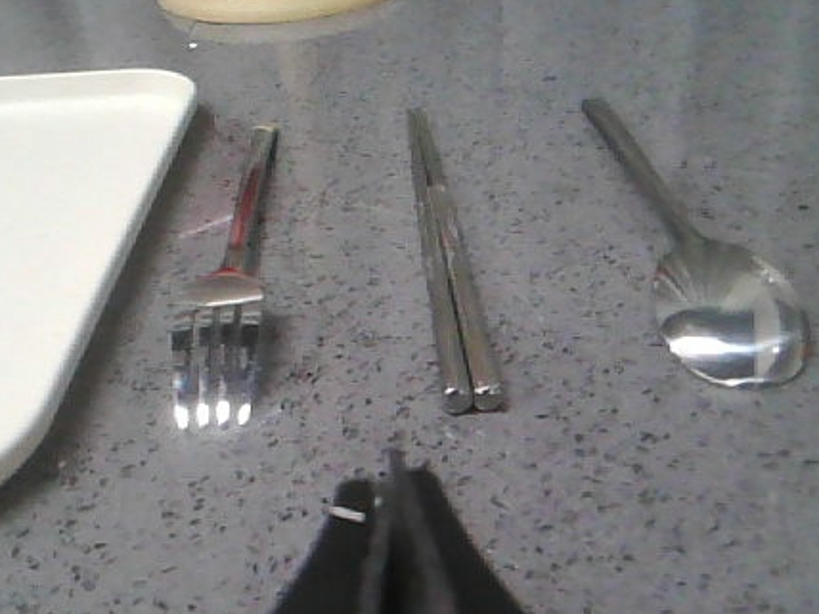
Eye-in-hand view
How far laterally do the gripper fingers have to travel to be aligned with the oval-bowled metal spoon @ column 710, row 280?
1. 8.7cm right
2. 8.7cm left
1. 8.7cm right
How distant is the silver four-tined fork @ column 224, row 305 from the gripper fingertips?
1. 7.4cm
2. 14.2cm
2. 14.2cm
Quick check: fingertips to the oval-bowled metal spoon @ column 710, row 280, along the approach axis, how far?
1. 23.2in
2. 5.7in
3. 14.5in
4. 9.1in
2. 5.7in
